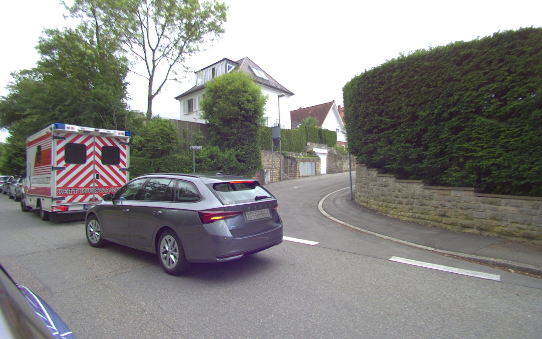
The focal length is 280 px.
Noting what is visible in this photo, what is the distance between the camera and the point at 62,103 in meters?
21.6

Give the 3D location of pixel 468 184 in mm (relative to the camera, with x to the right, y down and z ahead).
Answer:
(4490, 344, 6270)

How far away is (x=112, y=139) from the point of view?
928 cm

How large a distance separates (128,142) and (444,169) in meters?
9.53

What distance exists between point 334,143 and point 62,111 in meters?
26.5

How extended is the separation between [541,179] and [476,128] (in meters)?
1.44

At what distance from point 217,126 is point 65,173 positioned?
13.5m

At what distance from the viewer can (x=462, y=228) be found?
6259 mm

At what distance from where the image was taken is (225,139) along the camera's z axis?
65.8ft

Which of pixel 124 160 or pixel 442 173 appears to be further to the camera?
pixel 124 160

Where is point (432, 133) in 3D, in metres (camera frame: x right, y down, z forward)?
(4.38, -0.90, 7.44)

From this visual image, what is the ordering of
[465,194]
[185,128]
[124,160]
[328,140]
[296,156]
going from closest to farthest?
[465,194] → [124,160] → [185,128] → [296,156] → [328,140]

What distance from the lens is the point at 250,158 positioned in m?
19.0

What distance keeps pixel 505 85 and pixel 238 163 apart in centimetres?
1492

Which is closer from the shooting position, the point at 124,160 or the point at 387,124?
the point at 387,124

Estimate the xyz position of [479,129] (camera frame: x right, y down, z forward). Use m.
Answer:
(4.47, -0.79, 5.92)

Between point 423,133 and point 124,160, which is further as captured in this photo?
point 124,160

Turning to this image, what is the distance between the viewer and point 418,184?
24.0 ft

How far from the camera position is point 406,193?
7.69 m

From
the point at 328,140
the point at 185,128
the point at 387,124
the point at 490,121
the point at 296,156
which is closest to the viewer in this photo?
the point at 490,121

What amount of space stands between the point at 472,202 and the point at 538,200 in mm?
1082

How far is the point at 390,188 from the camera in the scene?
27.1 feet

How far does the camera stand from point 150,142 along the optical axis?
17.6 m
